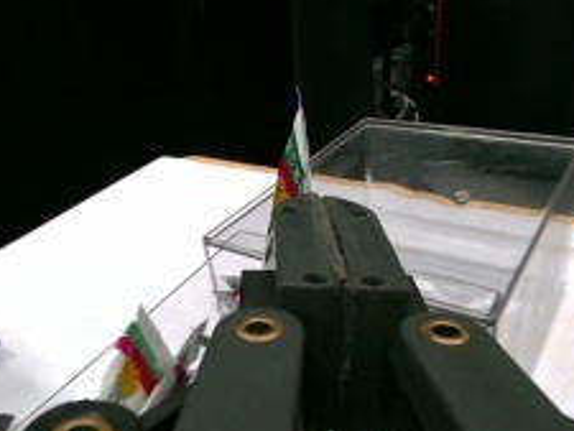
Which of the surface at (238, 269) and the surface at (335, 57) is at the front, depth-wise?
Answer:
surface at (238, 269)
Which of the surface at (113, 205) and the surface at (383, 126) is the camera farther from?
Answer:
surface at (113, 205)
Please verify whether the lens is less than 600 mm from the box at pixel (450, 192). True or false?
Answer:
True.
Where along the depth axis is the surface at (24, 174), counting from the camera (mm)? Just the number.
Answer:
1258
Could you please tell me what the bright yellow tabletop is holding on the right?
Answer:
The tabletop is white, not yellow; it holds a clear container
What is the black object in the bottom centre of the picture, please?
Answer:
A robotic gripper
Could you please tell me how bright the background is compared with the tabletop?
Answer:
Much darker than the tabletop
